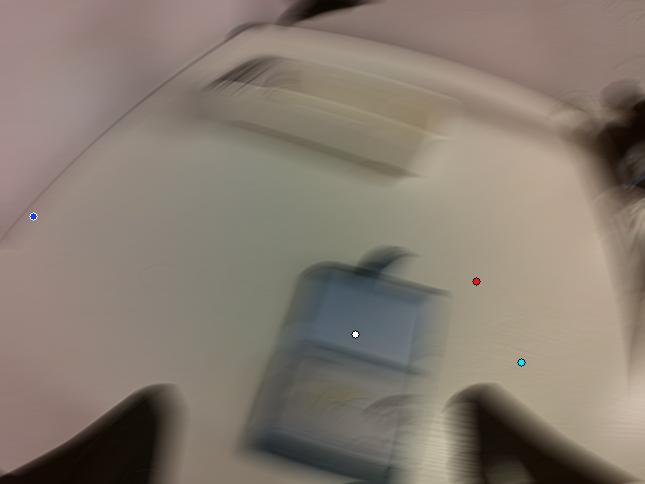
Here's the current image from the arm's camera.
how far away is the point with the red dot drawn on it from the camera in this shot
11.5 inches.
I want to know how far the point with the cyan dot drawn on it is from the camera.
9.5 inches.
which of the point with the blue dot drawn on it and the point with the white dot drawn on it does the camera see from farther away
The point with the blue dot drawn on it.
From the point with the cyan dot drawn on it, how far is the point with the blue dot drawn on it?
20.6 inches.
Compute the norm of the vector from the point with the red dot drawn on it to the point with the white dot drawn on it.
5.2 inches.
